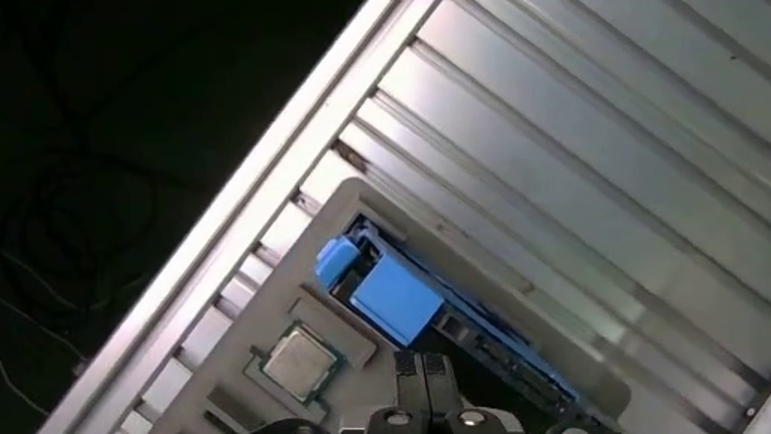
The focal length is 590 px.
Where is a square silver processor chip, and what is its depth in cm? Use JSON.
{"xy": [300, 362], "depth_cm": 34.1}
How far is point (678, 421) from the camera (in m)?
0.361
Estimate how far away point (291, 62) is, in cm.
121.4
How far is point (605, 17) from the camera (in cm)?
37.2
